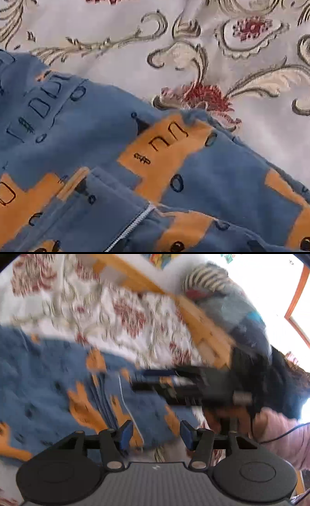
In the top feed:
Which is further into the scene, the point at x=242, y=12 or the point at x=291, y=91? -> It's the point at x=242, y=12.
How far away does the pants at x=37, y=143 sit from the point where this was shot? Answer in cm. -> The depth is 21.7 centimeters.
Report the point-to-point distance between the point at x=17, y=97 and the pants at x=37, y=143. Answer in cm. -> It comes to 5.1 centimeters.
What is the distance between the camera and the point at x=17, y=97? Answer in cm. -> The point at x=17, y=97 sits about 24.4 centimeters away.
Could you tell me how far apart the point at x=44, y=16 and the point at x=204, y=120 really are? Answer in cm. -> 20.9 centimeters or so.
